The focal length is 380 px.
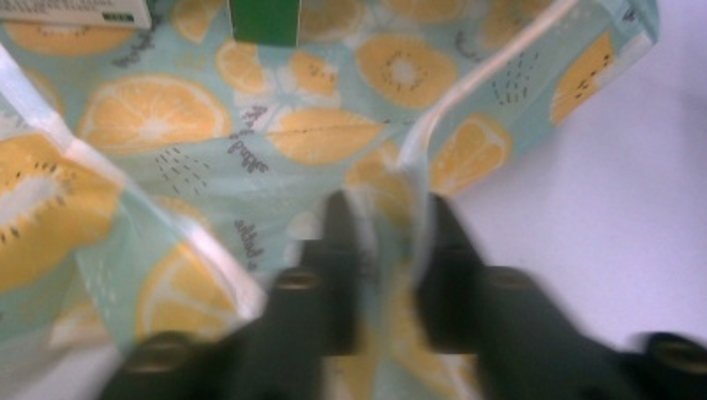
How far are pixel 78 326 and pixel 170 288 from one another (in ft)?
0.074

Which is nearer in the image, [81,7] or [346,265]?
[346,265]

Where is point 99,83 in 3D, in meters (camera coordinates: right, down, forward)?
(-0.096, -0.044, 0.140)

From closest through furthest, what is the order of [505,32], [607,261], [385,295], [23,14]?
[385,295], [23,14], [607,261], [505,32]

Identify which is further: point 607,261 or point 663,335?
point 607,261

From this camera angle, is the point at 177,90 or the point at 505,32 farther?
the point at 505,32

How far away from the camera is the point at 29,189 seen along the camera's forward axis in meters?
0.081

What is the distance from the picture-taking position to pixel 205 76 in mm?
152

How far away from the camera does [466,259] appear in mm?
77

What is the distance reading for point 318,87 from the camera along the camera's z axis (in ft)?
0.529

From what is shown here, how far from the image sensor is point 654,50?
0.236 m

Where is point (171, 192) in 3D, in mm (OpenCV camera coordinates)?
(-62, -2, 127)

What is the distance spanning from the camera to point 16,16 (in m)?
0.135

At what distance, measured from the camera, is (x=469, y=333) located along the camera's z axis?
0.075 metres

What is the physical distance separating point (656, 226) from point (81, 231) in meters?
0.219

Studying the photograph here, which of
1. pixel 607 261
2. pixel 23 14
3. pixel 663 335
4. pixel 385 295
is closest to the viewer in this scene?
pixel 663 335

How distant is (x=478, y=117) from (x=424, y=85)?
2.56 inches

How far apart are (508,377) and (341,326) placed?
0.032 metres

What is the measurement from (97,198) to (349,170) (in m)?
0.078

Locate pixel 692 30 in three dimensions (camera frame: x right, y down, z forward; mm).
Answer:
(223, -112, 256)

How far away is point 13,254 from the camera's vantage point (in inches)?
3.02

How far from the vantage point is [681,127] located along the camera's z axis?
0.690ft

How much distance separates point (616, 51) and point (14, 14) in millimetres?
205
